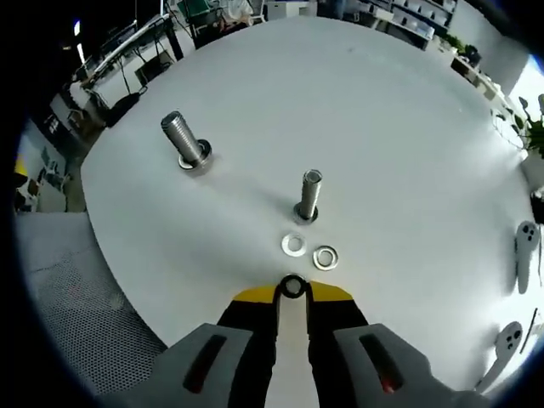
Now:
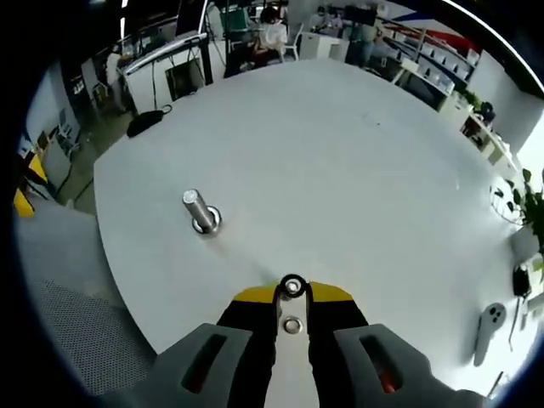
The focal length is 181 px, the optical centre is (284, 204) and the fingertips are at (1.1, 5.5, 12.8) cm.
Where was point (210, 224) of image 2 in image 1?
[198, 157]
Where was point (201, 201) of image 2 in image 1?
[187, 128]
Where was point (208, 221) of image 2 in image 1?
[195, 153]
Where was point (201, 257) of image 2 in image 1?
[192, 195]
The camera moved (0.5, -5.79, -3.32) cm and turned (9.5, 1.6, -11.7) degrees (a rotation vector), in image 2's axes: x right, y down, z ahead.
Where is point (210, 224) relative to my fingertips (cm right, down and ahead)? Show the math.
In image 1: (198, 157)
Lens distortion: too large to triangulate
Depth ≈ 18.8 cm
Right of the camera ≈ -8.3 cm
Down from the camera ≈ 2.2 cm
From the fingertips = (right, down, depth) - fingertips = (-8.3, 2.2, 18.8) - (1.1, 5.5, 12.8) = (-9.4, -3.3, 6.0) cm
If I closed now, would that point be between the fingertips? no
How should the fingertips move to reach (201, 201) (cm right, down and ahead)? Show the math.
In image 1: (187, 128)
Lens distortion: too large to triangulate
Depth ≈ 16.0 cm
Right of the camera ≈ -8.0 cm
Down from the camera ≈ -0.4 cm
From the fingertips = (right, down, depth) - fingertips = (-8.0, -0.4, 16.0) - (1.1, 5.5, 12.8) = (-9.1, -5.9, 3.2) cm
If I closed now, would that point be between the fingertips? no
